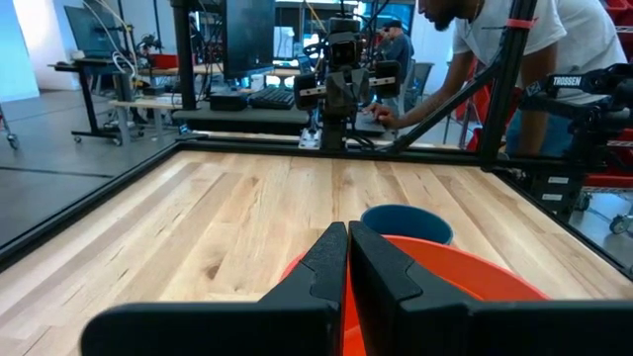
Is distance camera to the surface at (361, 53) smaller than 1 m?
A: No
B: Yes
Answer: B: Yes
Tell me which of the surface at (550, 202) and the surface at (433, 73) is more distant from the lens.
A: the surface at (433, 73)
B: the surface at (550, 202)
Answer: A: the surface at (433, 73)
Can you tell me whether the surface at (29, 98) or the surface at (49, 195) is closer to the camera?
A: the surface at (49, 195)
B: the surface at (29, 98)
Answer: A: the surface at (49, 195)
what is distance of the surface at (492, 78) to the camera
A: 1.44 m
B: 0.33 m
C: 0.69 m
Answer: C: 0.69 m
